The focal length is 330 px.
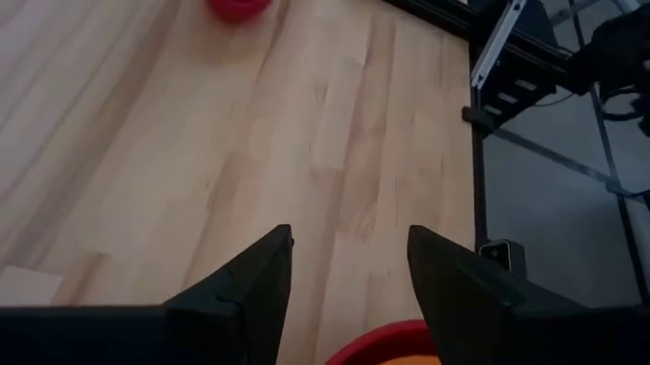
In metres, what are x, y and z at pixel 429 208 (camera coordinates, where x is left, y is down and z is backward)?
(-0.136, 0.030, -0.439)

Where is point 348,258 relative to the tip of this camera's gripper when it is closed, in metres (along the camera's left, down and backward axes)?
(-0.014, 0.063, -0.264)

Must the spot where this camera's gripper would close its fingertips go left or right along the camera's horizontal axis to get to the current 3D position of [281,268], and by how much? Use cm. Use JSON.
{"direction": "left", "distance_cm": 2.2}

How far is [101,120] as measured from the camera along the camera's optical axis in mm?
336

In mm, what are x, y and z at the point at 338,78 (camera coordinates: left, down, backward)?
(-16, -153, -468)

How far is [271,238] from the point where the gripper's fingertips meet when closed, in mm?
31

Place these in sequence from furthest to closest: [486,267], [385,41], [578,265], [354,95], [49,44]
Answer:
[578,265]
[385,41]
[354,95]
[49,44]
[486,267]

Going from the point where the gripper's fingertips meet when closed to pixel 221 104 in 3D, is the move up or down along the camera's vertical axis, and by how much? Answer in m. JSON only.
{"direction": "up", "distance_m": 0.115}

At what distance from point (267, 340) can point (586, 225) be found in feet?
7.12

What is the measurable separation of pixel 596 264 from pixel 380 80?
1806 millimetres

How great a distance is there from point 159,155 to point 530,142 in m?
1.99

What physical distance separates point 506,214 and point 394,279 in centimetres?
140.7

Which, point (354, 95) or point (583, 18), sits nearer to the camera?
point (354, 95)

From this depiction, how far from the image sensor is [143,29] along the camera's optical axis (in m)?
0.39

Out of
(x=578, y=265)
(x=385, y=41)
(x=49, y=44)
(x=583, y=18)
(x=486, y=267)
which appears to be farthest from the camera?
(x=583, y=18)

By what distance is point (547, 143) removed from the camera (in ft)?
6.17

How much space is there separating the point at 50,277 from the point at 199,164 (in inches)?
6.29

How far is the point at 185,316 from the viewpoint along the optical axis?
3.7 centimetres

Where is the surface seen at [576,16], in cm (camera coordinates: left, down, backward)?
(-179.0, -121.6, -233.8)

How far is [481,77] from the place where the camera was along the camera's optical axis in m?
0.57

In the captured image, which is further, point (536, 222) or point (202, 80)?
point (536, 222)

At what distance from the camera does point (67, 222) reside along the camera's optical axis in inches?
11.55

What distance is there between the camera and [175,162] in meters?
0.35

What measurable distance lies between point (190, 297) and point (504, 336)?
0.06 meters

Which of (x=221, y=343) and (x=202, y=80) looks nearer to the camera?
(x=221, y=343)

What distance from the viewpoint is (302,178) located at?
0.39m

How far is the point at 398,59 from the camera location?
529 millimetres
